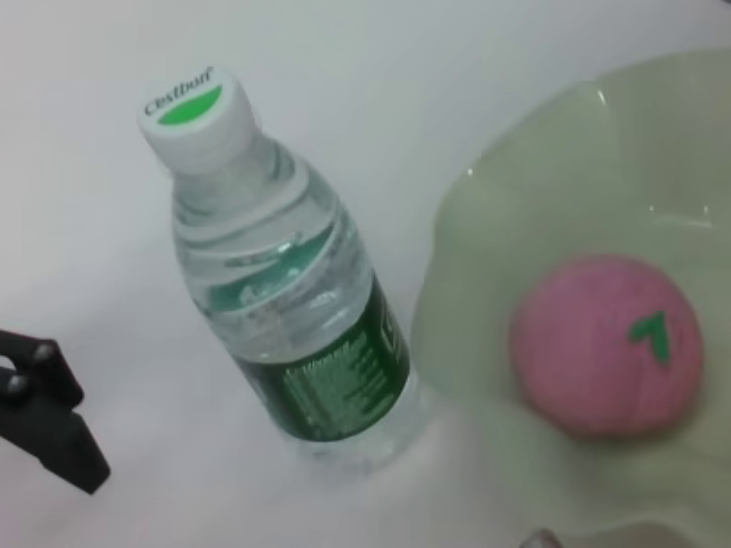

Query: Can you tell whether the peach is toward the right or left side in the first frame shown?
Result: right
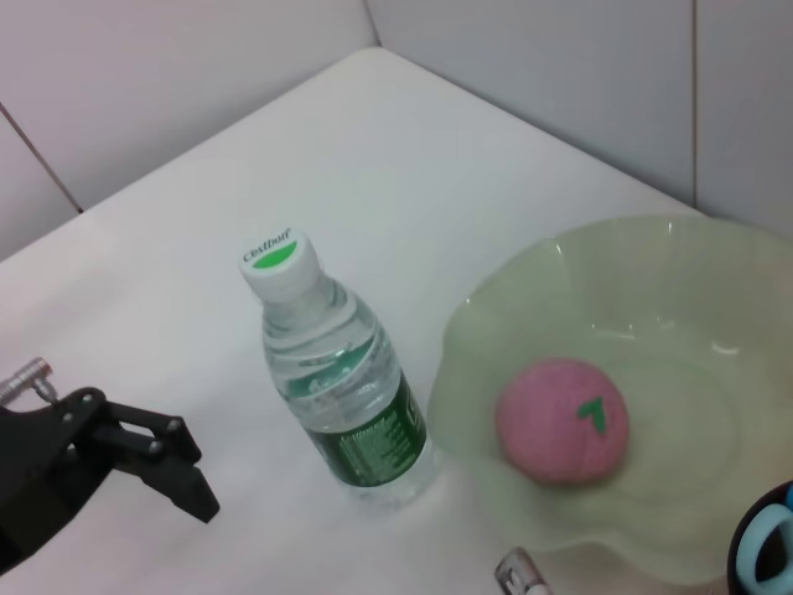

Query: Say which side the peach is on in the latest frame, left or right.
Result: right
